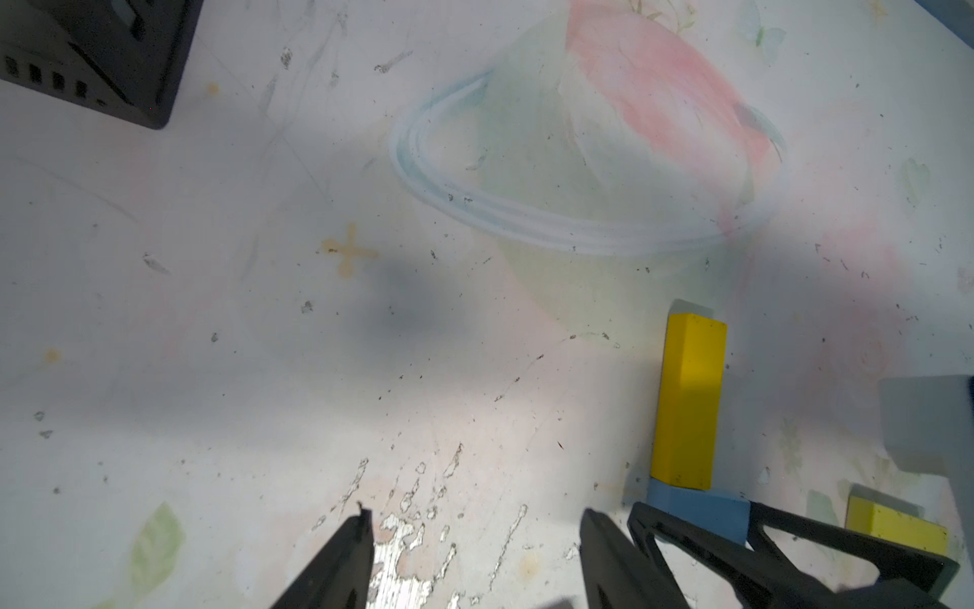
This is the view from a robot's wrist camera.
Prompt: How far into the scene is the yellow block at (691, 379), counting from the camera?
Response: roughly 19 cm

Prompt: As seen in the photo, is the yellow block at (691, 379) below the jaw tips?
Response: no

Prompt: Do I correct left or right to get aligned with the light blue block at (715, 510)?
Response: right

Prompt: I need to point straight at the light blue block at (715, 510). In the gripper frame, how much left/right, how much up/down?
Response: 13 cm right; 8 cm down

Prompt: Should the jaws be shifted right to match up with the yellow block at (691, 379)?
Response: yes

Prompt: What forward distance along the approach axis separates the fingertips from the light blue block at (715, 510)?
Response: roughly 6 cm

